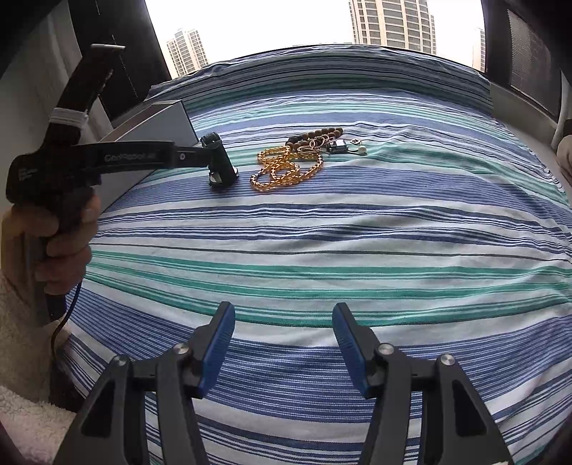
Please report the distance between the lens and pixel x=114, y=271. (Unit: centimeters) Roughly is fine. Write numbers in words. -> twenty-one centimetres
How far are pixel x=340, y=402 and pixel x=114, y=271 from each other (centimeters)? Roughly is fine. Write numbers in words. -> twenty-seven centimetres
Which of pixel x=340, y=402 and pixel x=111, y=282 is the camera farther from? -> pixel x=111, y=282
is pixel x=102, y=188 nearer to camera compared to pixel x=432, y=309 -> nope
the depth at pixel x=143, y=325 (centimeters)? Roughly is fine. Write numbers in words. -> sixteen centimetres
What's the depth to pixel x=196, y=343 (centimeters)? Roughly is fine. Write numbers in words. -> eight centimetres
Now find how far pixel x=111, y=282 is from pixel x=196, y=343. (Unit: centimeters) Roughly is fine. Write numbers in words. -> twenty-one centimetres
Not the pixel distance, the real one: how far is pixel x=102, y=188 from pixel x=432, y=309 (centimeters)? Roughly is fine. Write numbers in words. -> forty-nine centimetres
